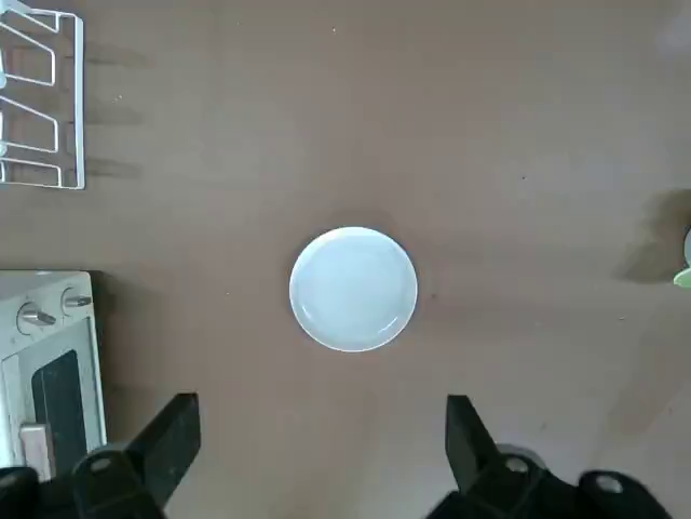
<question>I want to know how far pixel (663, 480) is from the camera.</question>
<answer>0.689 m</answer>
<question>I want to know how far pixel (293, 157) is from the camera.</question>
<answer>0.595 m</answer>
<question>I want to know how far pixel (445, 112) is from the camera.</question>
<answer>0.587 m</answer>
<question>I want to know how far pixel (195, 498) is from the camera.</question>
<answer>0.683 m</answer>
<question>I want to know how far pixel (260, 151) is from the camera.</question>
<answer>0.593 m</answer>
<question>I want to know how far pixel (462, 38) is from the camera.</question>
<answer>0.571 m</answer>
